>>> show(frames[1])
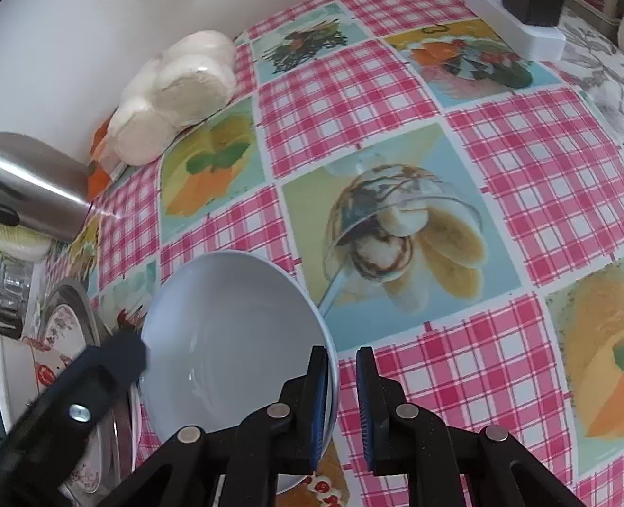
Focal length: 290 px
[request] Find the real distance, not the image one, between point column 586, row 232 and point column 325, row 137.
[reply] ~18.0 centimeters
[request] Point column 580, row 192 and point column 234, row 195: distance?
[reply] ~23.8 centimeters
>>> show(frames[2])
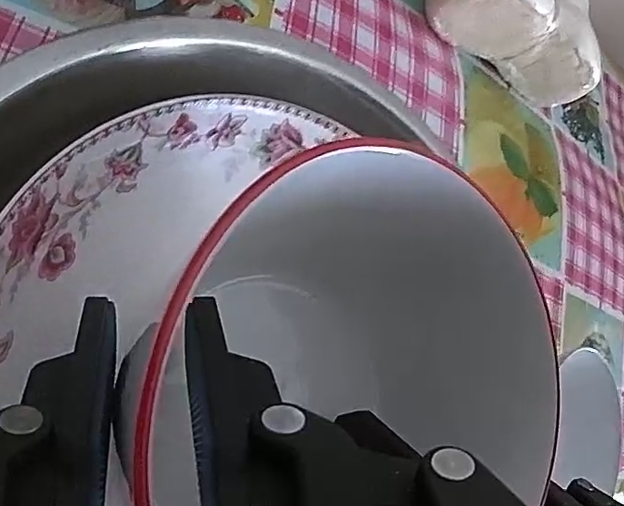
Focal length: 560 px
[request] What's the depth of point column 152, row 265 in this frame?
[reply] ~15.2 centimeters
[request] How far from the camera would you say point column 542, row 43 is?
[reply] ~31.7 centimeters
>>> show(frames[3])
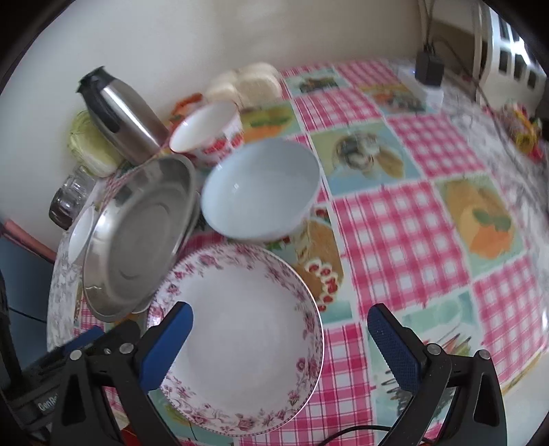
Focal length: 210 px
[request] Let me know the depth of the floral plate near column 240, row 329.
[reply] ~18.1 centimeters
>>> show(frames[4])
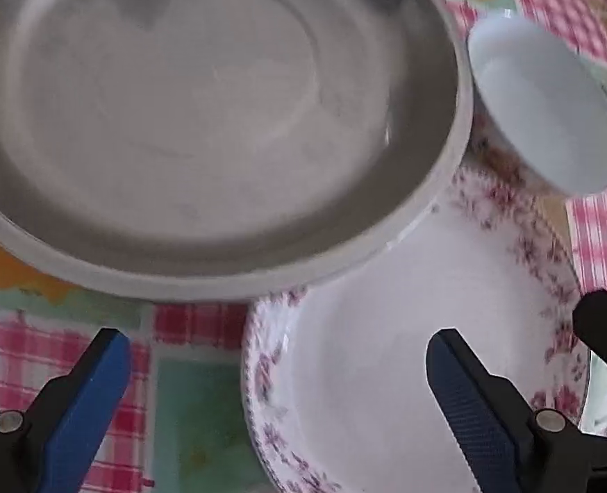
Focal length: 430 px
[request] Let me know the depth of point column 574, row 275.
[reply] ~19.4 centimeters
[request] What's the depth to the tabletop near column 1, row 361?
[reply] ~14.8 centimeters
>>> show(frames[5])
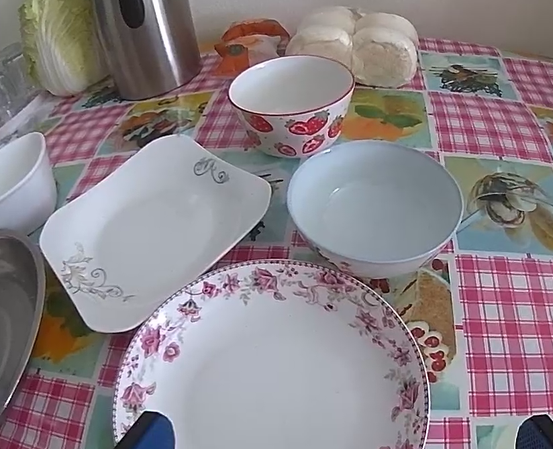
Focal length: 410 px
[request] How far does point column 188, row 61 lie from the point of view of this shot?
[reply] ~52.8 centimeters
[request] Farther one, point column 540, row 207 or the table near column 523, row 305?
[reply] point column 540, row 207
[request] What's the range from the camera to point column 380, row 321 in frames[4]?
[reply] ~19.0 centimeters
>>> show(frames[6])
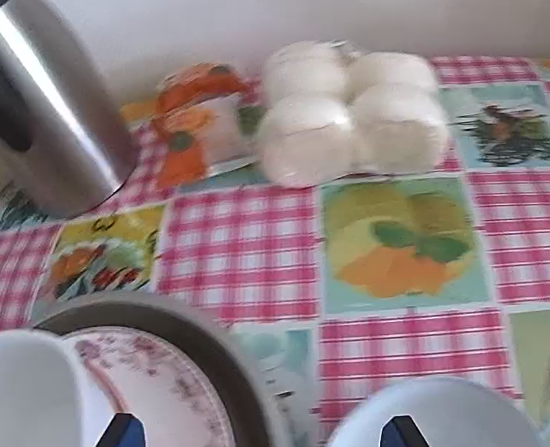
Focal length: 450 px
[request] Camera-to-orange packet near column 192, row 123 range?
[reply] ~38.4 centimeters
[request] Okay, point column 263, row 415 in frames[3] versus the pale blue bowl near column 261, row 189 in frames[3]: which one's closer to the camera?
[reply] point column 263, row 415 in frames[3]
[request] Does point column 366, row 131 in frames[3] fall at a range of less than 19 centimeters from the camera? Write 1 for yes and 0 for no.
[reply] 0
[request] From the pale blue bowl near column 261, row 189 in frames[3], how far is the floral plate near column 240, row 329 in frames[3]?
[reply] ~14.3 centimeters
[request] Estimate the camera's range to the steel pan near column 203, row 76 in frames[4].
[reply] ~17.4 centimeters
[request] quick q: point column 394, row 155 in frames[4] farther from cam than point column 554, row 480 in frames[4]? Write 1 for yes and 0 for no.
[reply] 1
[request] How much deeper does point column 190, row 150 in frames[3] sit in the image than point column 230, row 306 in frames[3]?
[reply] ~3.8 centimeters
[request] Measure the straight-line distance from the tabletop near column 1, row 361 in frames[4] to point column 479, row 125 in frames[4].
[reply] ~24.2 centimeters
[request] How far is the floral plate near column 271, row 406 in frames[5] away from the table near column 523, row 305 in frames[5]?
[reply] ~18.6 centimeters
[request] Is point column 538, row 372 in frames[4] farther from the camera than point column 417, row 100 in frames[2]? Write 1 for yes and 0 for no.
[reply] 0
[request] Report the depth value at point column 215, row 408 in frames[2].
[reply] ~8.5 centimeters
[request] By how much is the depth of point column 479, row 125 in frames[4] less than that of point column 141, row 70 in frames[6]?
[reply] 33.4 centimeters
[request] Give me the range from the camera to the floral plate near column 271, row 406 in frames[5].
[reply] ~22.4 centimeters
